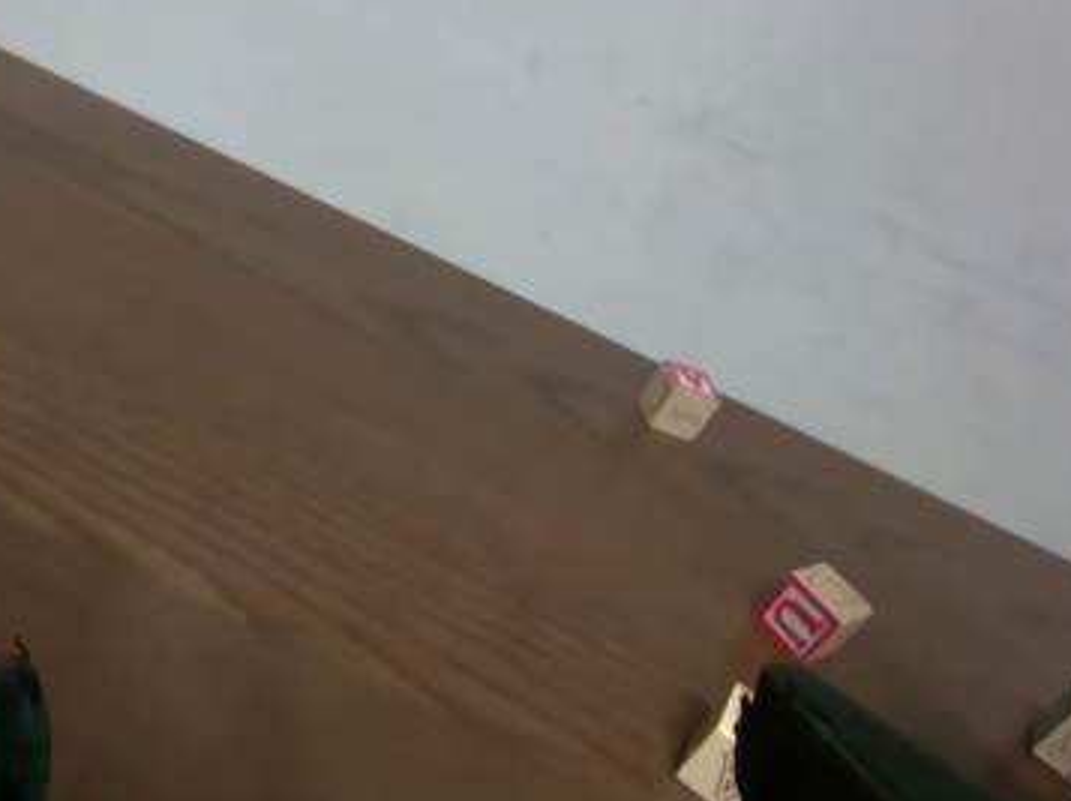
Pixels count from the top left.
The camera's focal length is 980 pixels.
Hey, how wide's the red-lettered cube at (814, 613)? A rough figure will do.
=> 4 cm.
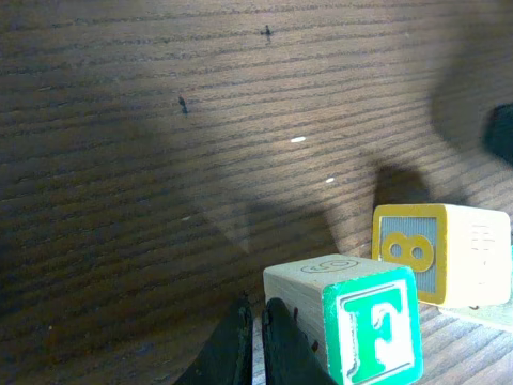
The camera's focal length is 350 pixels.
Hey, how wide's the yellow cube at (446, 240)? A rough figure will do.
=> 3 cm.
